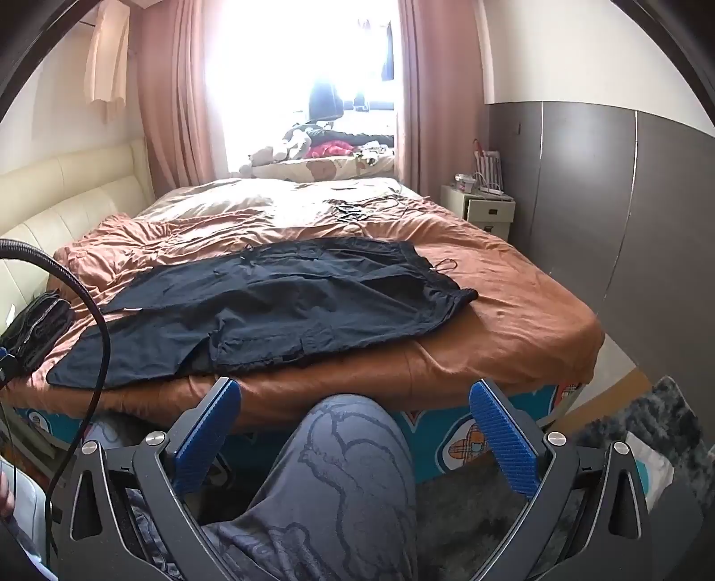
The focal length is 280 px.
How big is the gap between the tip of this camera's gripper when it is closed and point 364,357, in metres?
0.142

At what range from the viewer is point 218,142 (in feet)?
5.190

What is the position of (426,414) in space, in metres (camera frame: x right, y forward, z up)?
(0.074, 0.267, -0.112)

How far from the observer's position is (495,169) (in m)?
1.651

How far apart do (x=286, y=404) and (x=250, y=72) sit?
2.439m

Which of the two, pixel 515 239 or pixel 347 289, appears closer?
pixel 347 289

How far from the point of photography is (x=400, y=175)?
5.794 feet

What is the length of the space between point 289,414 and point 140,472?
21.4 cm

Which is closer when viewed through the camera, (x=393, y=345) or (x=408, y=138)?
(x=393, y=345)

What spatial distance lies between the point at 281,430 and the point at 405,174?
1838 millimetres

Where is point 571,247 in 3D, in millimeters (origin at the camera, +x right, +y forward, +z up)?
(1262, 1276, 319)

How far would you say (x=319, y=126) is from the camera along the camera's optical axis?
1.823 meters

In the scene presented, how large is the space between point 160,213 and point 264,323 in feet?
3.631

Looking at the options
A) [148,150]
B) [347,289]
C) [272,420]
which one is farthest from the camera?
[148,150]

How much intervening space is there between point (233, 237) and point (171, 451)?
2.056ft

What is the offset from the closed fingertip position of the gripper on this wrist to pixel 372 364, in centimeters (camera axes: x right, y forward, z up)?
(1.7, 13.3, -2.1)

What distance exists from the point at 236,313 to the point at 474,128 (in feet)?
7.055

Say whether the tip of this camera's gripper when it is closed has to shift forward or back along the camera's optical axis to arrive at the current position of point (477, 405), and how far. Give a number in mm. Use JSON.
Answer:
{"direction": "back", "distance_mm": 31}

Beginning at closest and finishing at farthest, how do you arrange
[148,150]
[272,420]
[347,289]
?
1. [272,420]
2. [347,289]
3. [148,150]

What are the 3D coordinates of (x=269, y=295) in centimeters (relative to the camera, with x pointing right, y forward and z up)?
(-10.5, 35.2, 0.9)

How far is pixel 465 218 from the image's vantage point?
1609 millimetres

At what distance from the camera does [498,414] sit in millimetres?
81

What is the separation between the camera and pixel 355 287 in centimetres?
35.7

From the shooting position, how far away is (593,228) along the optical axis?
3.569ft

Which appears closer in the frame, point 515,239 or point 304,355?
point 304,355

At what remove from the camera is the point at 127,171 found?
4.316 feet

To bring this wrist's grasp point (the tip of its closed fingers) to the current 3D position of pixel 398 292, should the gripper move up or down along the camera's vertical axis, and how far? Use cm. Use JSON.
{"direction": "up", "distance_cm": 4.8}
